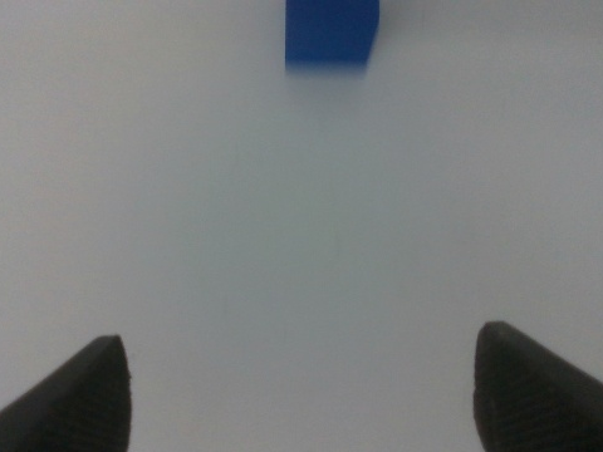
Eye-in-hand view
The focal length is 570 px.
Depth estimate for the blue cube at (329, 32), please.
About 30.8 centimeters.
right shift needed to reach the blue cube at (329, 32)? Write 1 for yes and 0 for no.
1
In the wrist camera, up or down from the end effector centerline, how far is the blue cube at (329, 32)?
5.5 centimeters up.
